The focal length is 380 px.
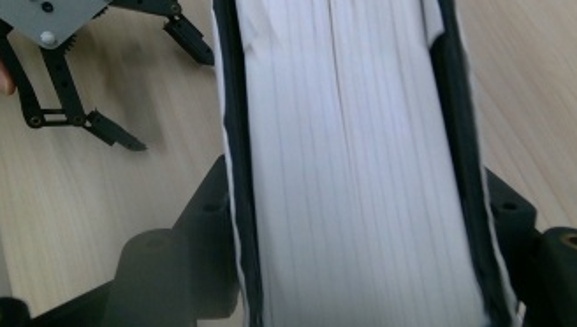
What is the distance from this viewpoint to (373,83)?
0.076m

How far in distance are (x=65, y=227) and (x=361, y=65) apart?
276mm

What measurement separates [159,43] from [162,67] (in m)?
0.023

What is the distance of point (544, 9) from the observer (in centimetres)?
28.7

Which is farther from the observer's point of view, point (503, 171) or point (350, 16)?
point (503, 171)

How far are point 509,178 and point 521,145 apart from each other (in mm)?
27

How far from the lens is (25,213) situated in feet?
0.939

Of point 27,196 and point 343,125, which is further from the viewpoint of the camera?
point 27,196

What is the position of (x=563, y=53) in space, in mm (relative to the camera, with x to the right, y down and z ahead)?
(210, -84, 277)

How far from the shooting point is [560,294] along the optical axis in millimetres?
59

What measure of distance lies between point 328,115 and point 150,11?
232mm

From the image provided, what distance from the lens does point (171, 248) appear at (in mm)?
69

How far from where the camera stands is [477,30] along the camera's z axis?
0.945 ft

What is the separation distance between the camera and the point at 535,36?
0.282m

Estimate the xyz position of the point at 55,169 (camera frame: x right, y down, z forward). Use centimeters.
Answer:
(-17.4, 0.4, 29.3)

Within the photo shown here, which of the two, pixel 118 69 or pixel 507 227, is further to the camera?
pixel 118 69

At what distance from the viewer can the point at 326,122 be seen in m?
0.075
